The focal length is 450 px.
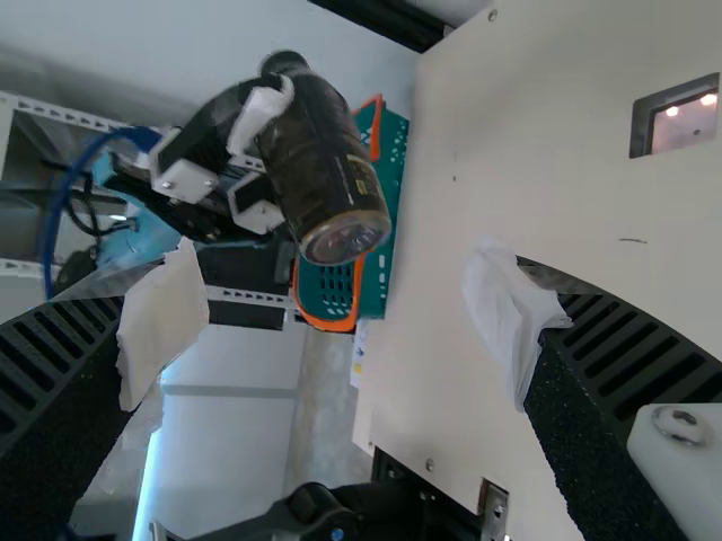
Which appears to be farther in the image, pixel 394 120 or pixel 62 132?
pixel 62 132

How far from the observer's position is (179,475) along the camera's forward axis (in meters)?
2.586

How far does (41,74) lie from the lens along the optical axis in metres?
1.119

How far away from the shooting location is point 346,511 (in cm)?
49.8

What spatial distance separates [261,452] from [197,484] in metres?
0.402

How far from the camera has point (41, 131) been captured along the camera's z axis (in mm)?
1245

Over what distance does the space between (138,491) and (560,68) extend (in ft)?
9.388

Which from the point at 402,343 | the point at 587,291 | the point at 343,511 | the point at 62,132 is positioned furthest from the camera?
the point at 62,132

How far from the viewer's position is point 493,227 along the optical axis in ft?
1.656

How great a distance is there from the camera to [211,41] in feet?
2.797

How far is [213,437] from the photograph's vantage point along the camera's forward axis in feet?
8.751

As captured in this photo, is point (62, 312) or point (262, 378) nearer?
point (62, 312)

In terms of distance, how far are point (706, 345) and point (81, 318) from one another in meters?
0.369

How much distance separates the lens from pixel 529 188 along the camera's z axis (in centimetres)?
46.5

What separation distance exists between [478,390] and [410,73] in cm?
62.6

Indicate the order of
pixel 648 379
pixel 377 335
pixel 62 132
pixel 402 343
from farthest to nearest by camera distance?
pixel 62 132, pixel 377 335, pixel 402 343, pixel 648 379

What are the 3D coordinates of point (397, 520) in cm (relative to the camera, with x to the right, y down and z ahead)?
(4.3, 30.1, 52.8)

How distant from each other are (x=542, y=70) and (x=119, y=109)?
1.244 m

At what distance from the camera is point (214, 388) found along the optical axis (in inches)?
104.76

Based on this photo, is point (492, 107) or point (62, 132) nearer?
point (492, 107)

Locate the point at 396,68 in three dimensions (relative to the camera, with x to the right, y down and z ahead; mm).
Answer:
(65, -381, 834)

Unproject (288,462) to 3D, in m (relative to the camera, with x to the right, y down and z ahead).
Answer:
(-0.487, 1.270, 2.907)

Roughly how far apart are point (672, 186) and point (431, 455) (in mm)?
386
